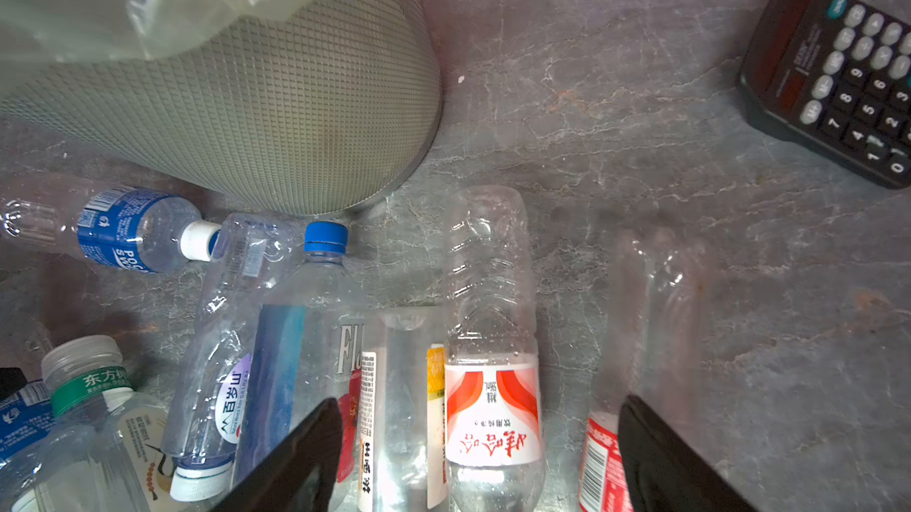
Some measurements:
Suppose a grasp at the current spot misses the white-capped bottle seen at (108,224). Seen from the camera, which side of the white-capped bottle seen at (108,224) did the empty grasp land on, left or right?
Right
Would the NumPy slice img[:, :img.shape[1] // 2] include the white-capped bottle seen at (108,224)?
Yes
